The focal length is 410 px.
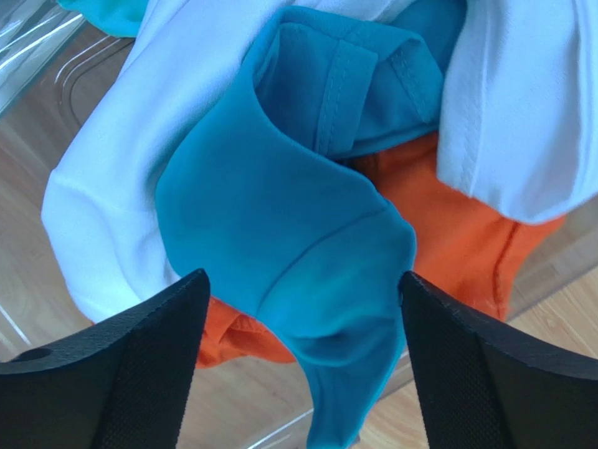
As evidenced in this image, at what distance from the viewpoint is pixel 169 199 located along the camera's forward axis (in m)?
0.152

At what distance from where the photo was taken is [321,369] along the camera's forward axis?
181 millimetres

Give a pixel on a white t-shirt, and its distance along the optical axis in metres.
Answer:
(557, 103), 0.132 metres

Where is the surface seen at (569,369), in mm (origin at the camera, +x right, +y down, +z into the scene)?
(44, 23, 64)

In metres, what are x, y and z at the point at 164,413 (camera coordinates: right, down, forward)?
(-0.035, 0.048, 0.103)

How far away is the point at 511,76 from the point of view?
129 mm

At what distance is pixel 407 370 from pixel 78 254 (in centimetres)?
24.9

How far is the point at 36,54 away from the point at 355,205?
9.19 inches

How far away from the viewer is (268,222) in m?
0.149

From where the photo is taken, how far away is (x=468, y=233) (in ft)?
0.555

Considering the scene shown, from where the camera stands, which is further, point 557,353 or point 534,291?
point 534,291

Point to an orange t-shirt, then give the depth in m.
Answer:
(464,234), 0.167 m

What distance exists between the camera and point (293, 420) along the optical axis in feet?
1.032

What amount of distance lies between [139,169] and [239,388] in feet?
0.693

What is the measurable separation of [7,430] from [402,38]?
13.5 cm

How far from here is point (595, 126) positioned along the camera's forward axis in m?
0.132

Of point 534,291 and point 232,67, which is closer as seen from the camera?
point 232,67

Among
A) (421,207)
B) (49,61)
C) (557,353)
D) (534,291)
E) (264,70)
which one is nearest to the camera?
(557,353)

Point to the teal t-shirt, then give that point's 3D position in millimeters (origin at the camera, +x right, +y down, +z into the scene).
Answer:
(295, 215), at (-1, -3, 145)

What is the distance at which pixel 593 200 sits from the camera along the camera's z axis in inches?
12.08
